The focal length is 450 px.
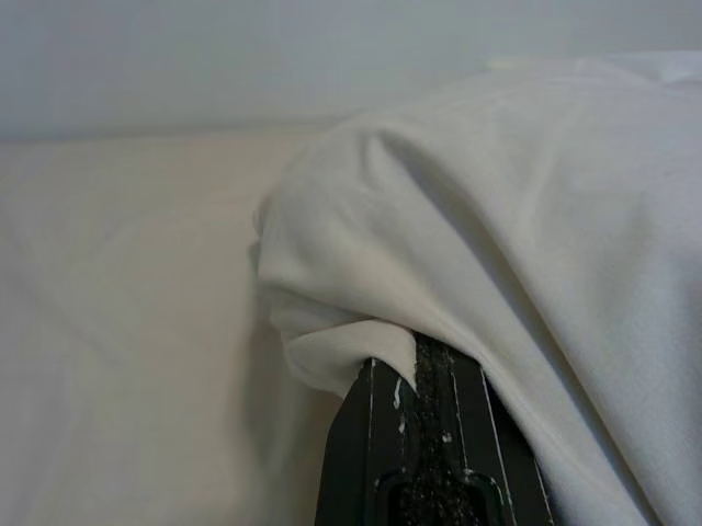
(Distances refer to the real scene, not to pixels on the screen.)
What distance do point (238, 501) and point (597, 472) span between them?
349 mm

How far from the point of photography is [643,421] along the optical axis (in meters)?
0.071

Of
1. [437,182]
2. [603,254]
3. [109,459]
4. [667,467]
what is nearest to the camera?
[667,467]

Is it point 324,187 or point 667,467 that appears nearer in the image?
point 667,467

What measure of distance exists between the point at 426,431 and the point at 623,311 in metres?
0.044

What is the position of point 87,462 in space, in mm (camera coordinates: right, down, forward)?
(-215, 160, 356)

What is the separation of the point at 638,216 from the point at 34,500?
1.400 ft

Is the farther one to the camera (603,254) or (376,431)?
(603,254)

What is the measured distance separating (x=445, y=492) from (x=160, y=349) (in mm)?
431

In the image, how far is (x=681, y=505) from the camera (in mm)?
69

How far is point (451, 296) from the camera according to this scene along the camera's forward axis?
9.4cm

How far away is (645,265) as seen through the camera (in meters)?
0.087

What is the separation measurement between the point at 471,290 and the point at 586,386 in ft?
0.091

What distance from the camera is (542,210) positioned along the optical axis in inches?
4.20

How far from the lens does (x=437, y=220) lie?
113 millimetres

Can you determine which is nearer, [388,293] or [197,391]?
[388,293]

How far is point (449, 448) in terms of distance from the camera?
0.216ft

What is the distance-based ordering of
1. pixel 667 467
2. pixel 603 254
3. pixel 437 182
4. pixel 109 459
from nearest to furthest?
pixel 667 467 → pixel 603 254 → pixel 437 182 → pixel 109 459

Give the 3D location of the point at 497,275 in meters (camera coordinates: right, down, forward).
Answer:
(0.031, 0.003, 0.098)

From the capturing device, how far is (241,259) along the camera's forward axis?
1.766ft

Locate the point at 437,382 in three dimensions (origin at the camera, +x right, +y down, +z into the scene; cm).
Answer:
(1.4, 2.1, 7.7)

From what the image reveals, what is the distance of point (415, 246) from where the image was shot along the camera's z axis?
0.354 feet
